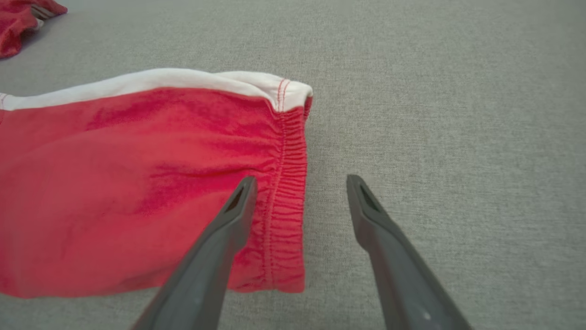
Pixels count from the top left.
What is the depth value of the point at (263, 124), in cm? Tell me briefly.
About 14.1 cm.
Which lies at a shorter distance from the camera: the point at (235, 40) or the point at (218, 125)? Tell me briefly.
That's the point at (218, 125).
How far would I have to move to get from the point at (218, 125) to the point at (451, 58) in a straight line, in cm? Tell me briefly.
Close to 20.1 cm.
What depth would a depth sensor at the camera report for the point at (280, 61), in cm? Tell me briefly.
I'd say 20.4 cm.
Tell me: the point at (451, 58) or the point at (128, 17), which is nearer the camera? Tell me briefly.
the point at (451, 58)
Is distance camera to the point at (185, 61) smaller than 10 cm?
No
